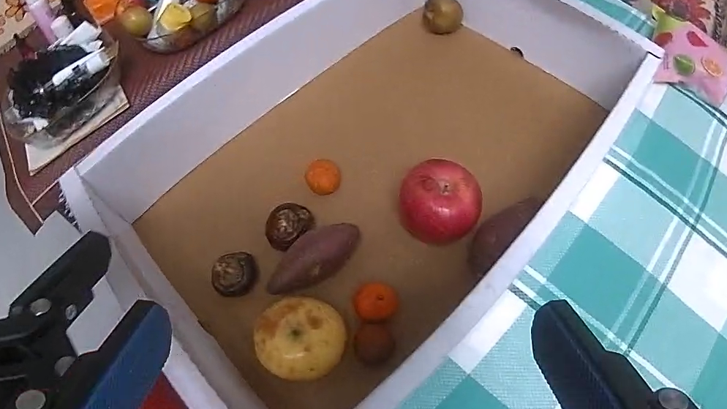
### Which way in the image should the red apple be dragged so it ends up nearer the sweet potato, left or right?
left

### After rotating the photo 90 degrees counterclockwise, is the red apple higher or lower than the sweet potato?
higher

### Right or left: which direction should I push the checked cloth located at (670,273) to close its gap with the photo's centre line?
left

